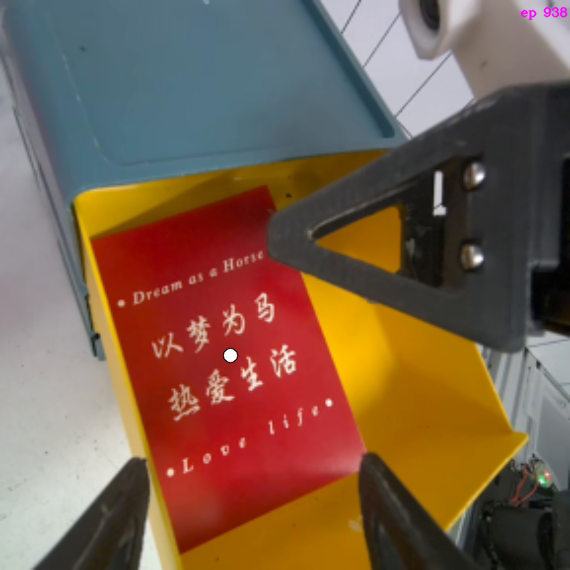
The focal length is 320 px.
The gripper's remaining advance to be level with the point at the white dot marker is 6 cm.
